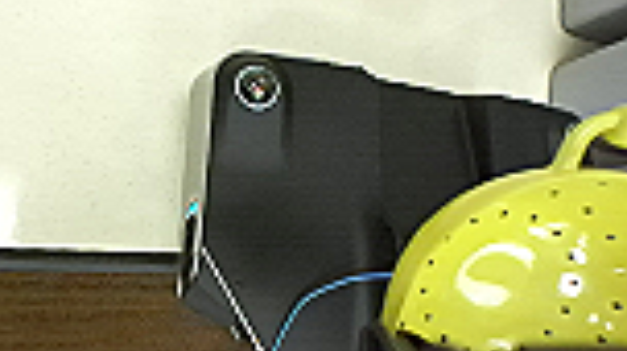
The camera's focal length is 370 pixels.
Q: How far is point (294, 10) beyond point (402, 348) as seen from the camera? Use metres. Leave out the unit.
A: 0.673
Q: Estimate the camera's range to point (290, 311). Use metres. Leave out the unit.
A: 0.418
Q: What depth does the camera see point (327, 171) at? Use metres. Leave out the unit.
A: 0.473
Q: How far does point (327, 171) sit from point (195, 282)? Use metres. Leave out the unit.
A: 0.202
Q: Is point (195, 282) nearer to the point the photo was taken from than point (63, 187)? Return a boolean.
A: True
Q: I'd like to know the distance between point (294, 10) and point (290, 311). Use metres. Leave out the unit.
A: 0.622
